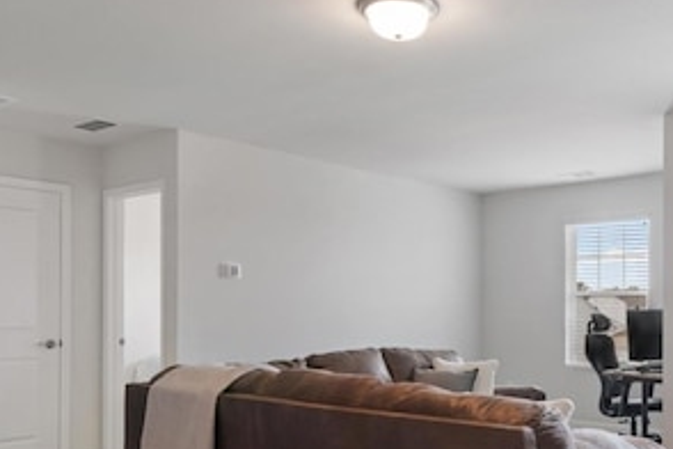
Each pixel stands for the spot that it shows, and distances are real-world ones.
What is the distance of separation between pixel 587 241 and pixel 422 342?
1.83 m

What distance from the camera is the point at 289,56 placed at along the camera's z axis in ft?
12.3

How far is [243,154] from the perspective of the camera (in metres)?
5.58

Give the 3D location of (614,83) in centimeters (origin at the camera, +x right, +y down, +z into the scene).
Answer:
(150, -77, 380)

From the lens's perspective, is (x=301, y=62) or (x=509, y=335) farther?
(x=509, y=335)

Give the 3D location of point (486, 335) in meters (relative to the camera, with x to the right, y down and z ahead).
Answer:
(1.54, 1.14, 7.22)

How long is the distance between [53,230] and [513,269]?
397 cm

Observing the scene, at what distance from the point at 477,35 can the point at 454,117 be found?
1.39 m

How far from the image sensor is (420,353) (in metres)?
5.53

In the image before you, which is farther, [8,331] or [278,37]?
[8,331]

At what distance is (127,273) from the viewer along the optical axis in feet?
20.4

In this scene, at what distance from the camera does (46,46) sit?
153 inches

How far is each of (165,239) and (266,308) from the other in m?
0.86

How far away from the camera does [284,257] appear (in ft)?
18.6

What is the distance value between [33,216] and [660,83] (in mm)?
4402

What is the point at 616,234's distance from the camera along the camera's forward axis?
20.8 ft

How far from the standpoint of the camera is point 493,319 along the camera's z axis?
283 inches

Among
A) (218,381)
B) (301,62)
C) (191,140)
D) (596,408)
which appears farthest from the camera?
(596,408)

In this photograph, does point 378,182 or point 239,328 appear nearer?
point 239,328

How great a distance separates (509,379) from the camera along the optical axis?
6.95m

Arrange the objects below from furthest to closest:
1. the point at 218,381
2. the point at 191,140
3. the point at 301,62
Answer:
the point at 191,140 → the point at 301,62 → the point at 218,381

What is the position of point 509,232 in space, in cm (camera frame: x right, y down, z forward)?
(175, 8, 714)

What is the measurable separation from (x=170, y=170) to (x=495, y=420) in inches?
146
